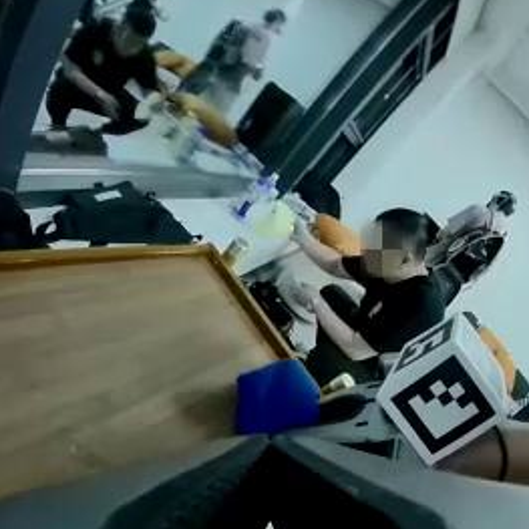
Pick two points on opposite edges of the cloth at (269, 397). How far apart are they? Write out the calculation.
Physical size: about 8.0 cm
Endpoints: (235, 400), (318, 393)
Size in the image = sqrt((318 - 235)^2 + (400 - 393)^2) = 83 px
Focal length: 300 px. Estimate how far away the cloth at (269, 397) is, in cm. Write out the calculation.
Distance from the camera = focal length * physical size / size in the image = 300 * 8.0 / 83 = 28.9 cm
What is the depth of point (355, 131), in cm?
209.5
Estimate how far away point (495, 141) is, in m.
2.467
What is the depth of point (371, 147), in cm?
248.1
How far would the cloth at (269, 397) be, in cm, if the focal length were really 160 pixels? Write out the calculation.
Distance from the camera = focal length * physical size / size in the image = 160 * 8.0 / 83 = 15.4 cm
